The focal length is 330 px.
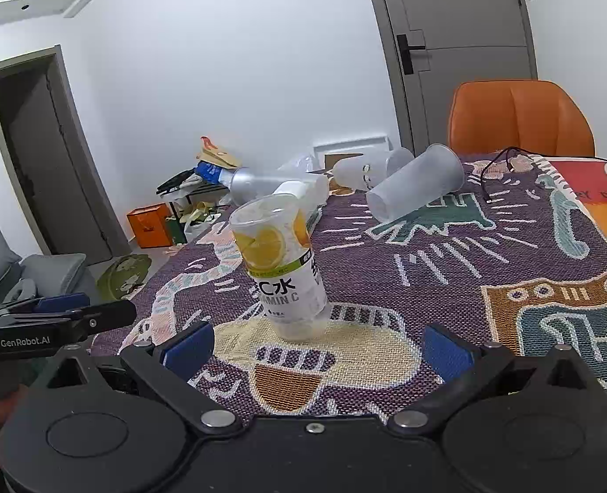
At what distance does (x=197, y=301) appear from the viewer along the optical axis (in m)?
0.404

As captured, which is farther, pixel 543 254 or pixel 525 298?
pixel 543 254

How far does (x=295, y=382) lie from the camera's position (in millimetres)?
262

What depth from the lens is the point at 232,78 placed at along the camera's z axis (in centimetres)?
182.0

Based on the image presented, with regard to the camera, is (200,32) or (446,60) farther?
(200,32)

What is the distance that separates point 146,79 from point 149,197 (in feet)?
3.128

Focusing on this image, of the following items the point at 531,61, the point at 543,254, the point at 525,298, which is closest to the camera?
the point at 525,298

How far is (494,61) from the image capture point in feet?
4.360

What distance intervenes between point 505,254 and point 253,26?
1913mm

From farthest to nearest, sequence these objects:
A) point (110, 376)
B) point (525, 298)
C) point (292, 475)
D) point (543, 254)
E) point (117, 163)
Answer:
point (117, 163) > point (543, 254) > point (525, 298) > point (110, 376) > point (292, 475)

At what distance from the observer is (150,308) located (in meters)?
0.417

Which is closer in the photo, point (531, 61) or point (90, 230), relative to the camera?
point (531, 61)

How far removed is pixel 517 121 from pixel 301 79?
1.305 meters

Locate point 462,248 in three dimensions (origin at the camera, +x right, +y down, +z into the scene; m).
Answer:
(0.186, 0.003, 0.355)

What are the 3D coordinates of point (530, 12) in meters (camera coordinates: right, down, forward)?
(1.164, -1.226, 1.066)

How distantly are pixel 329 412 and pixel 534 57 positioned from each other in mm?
1939

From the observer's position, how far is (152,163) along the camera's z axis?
7.509ft

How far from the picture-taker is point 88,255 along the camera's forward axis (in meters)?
2.640

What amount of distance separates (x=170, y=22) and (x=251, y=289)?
2163mm

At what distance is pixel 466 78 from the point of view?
1.435m

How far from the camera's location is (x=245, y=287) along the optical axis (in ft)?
1.339

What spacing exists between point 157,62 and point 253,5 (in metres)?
0.788

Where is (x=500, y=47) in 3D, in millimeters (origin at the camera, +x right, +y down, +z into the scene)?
(1034, -1066, 1275)
